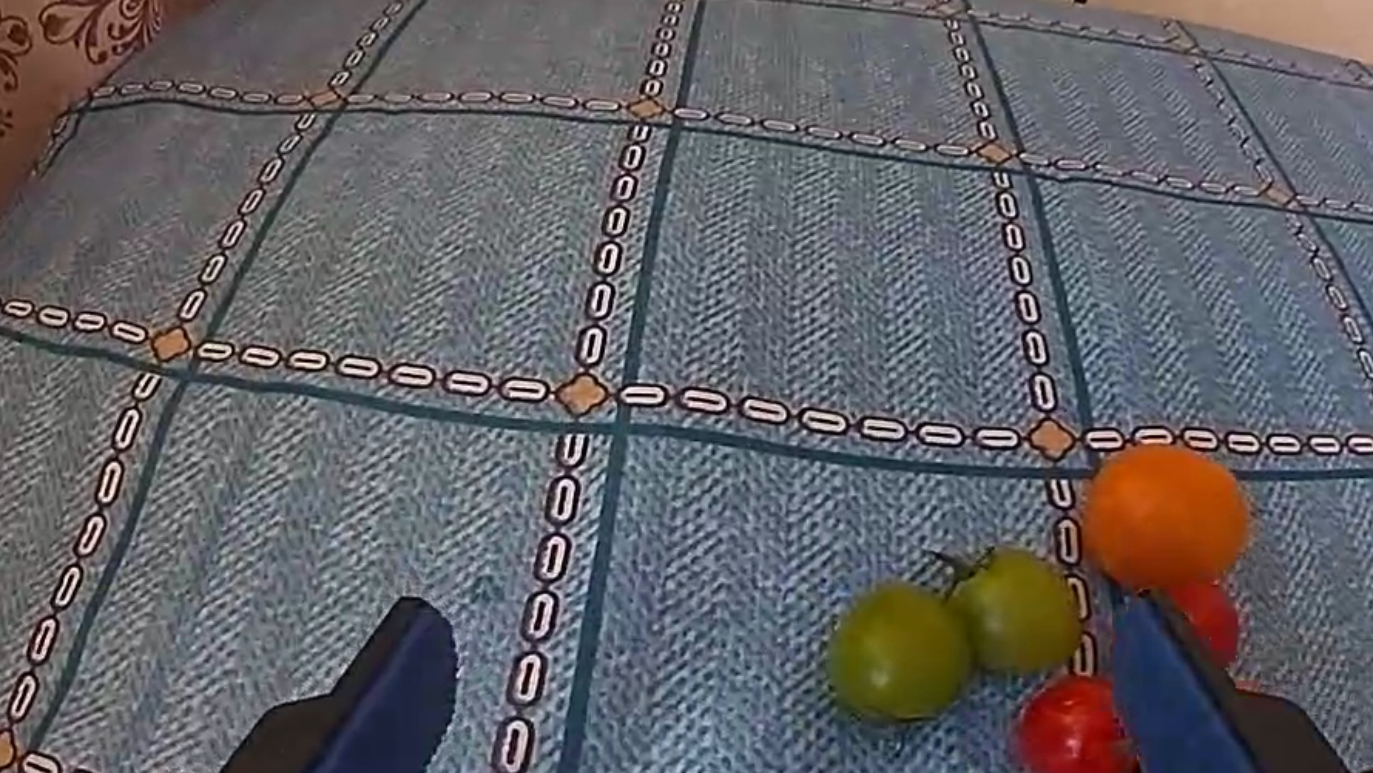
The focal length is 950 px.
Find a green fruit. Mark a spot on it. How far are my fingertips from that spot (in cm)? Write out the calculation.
Where the fingertips would meet: pixel (779, 594), depth ≈ 13.1 cm
Green fruit: pixel (898, 654), depth ≈ 18.4 cm
Ahead = object depth - fingertip depth = 18.4 - 13.1 = 5.3 cm
Right of the fingertips ≈ 2.4 cm
Down from the fingertips ≈ 2.8 cm
Straight-line distance = √(ahead² + right² + down²) = √(5.3² + 2.4² + 2.8²) = 6.5 cm
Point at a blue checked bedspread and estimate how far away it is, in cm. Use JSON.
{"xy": [607, 307], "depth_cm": 26.5}
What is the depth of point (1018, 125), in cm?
35.9
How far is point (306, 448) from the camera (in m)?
0.22
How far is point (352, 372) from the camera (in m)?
0.24
